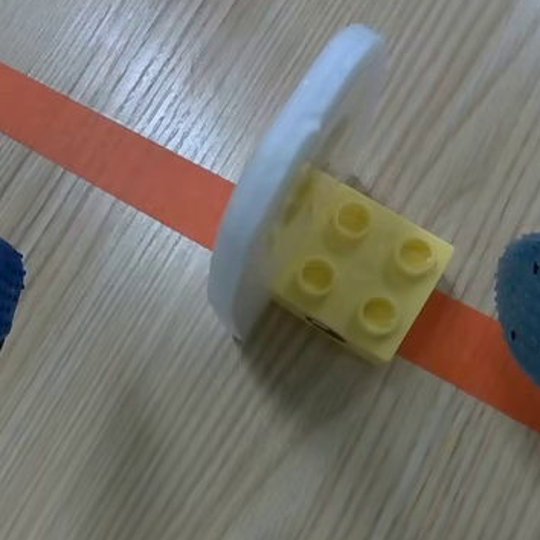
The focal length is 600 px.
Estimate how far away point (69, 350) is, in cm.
17.2
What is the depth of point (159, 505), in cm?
15.6
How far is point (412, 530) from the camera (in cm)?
14.5
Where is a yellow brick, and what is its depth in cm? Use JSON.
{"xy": [357, 270], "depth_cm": 14.2}
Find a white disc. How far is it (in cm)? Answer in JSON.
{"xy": [334, 101], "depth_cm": 9.3}
